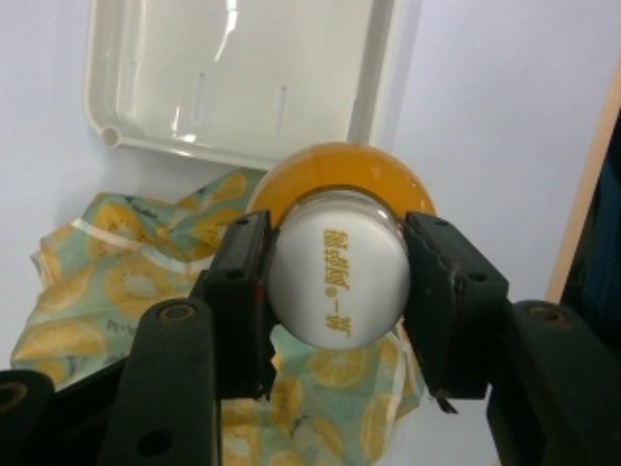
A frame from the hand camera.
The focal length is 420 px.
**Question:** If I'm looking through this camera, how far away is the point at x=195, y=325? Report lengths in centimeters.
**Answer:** 7 cm

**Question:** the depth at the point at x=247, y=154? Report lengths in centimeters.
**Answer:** 32 cm

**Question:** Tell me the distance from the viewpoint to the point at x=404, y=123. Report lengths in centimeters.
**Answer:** 32 cm

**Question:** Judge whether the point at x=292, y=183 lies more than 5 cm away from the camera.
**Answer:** Yes

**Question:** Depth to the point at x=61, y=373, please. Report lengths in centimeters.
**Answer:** 28 cm

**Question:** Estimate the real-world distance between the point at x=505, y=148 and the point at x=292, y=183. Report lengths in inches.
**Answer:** 10 in

